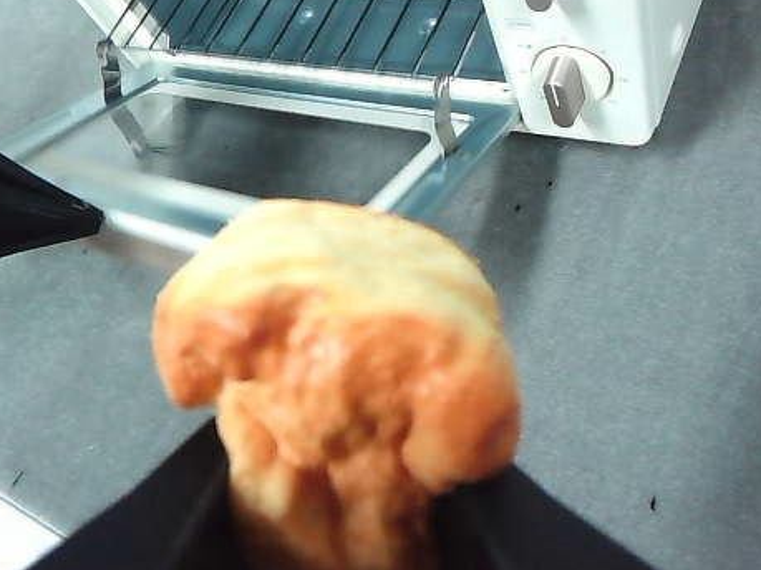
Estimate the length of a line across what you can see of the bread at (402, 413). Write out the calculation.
Real size ≈ 3.5 cm
Opposite edges: (216, 413), (519, 413)
Apparent size = 519 - 216 = 303 px
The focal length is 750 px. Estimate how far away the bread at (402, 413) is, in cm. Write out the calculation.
Depth = focal length · real size / apparent size = 750 · 3.5 / 303 = 8.7 cm
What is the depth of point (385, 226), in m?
0.102
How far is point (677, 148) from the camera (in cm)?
39.3
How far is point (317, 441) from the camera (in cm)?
8.1
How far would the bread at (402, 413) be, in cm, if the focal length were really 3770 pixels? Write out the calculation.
Depth = focal length · real size / apparent size = 3770 · 3.5 / 303 = 43.5 cm
